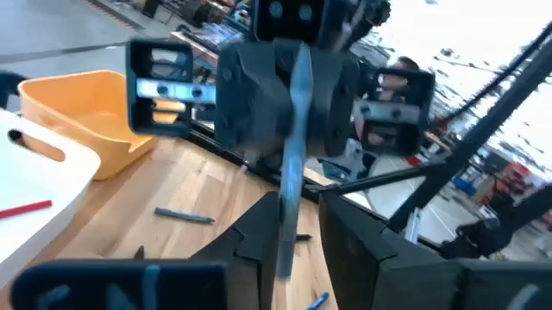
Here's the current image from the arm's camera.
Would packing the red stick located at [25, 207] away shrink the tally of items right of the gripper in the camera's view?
no
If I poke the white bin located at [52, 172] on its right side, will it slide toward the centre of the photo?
no
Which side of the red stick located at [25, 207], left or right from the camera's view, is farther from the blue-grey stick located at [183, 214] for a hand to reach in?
left
